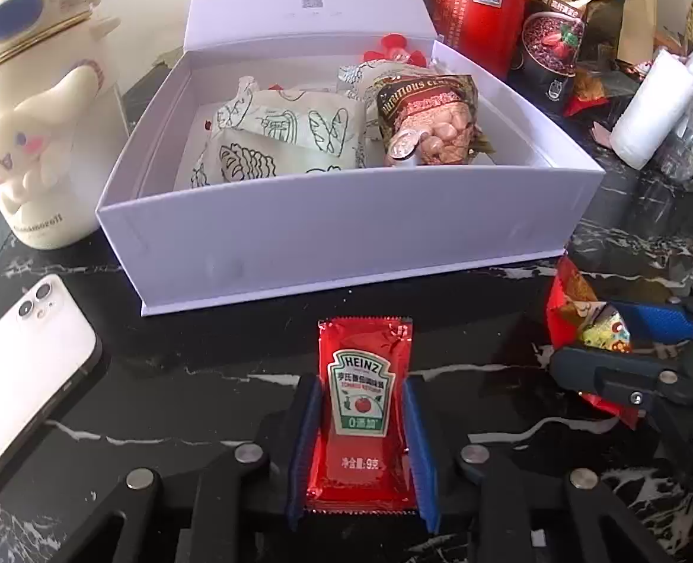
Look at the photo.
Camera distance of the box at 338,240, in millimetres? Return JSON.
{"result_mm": 140}
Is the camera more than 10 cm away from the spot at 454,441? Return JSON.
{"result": false}
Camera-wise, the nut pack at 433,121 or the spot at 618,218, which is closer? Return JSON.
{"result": "nut pack at 433,121"}
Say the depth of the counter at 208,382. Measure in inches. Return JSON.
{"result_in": 5.1}
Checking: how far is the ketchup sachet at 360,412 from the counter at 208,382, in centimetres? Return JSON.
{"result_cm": 5.9}
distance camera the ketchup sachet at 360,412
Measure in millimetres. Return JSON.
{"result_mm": 119}
